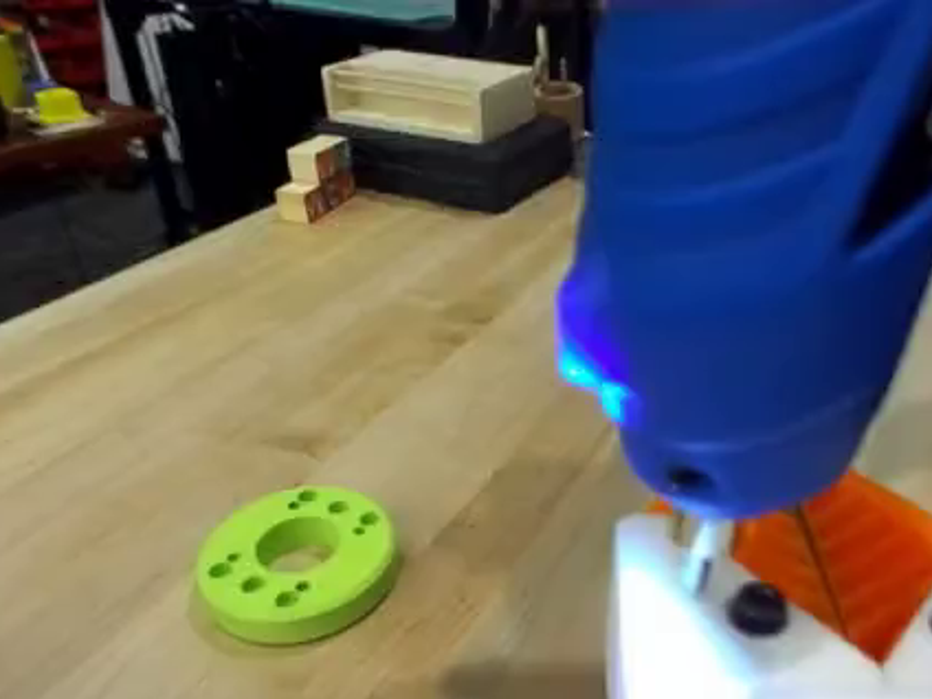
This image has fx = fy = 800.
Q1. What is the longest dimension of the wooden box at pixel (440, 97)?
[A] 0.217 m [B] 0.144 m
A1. A

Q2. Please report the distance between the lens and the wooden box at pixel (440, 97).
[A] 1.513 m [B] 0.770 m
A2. B

